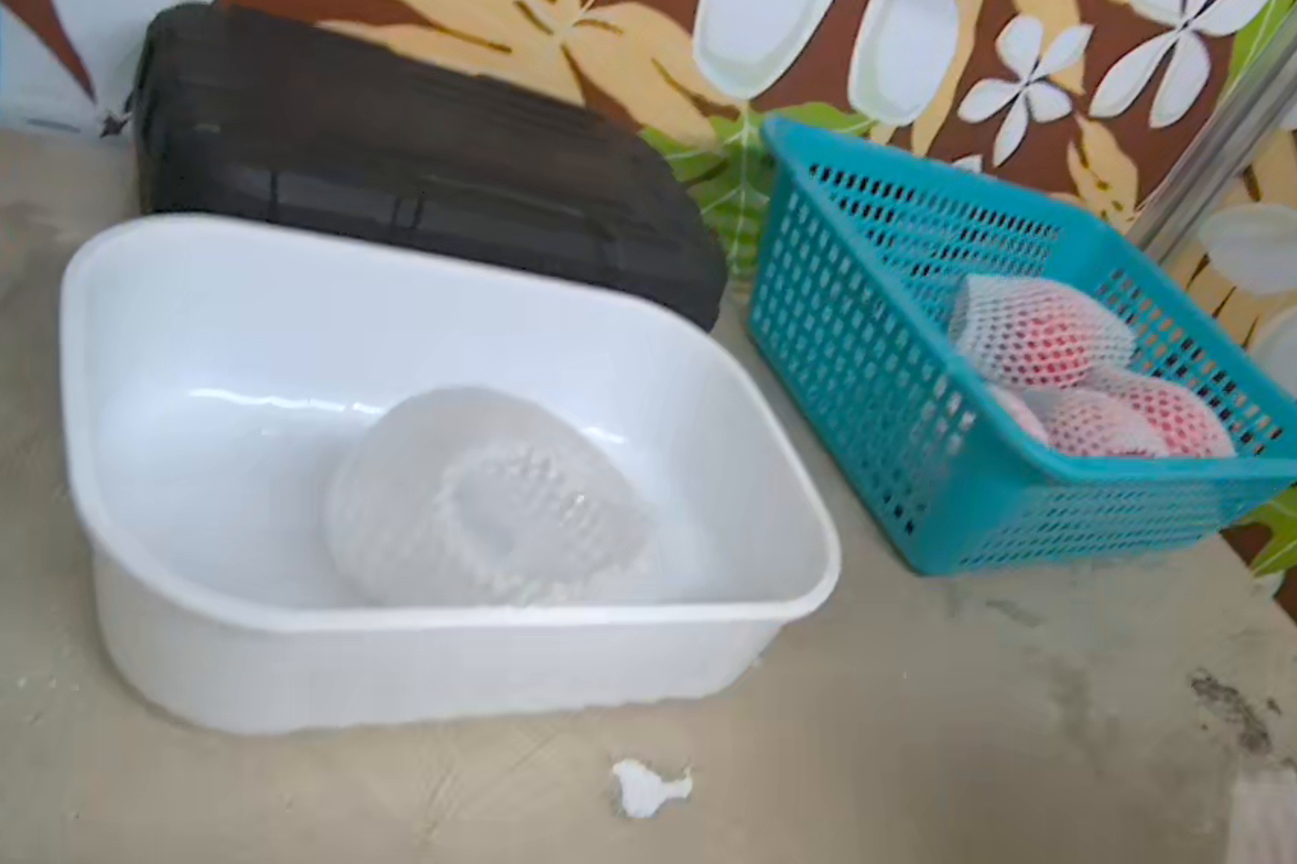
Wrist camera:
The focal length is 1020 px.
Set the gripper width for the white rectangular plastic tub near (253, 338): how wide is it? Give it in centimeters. around 16.3 centimeters
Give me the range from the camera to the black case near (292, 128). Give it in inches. around 15.2 inches
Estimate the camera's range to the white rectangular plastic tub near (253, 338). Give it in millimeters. around 359 millimeters
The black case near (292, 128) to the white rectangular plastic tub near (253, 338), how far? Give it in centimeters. around 8.3 centimeters
